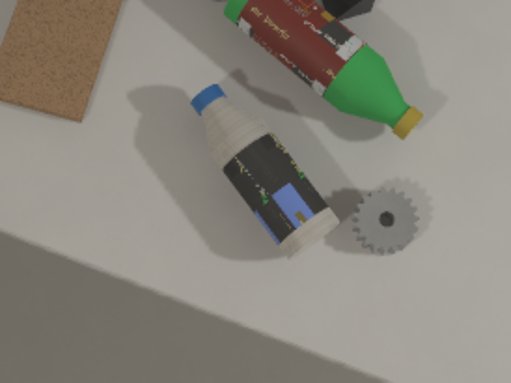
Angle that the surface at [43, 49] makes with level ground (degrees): 0°
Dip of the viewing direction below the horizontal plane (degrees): 79°
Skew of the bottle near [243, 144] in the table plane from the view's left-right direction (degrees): 54°
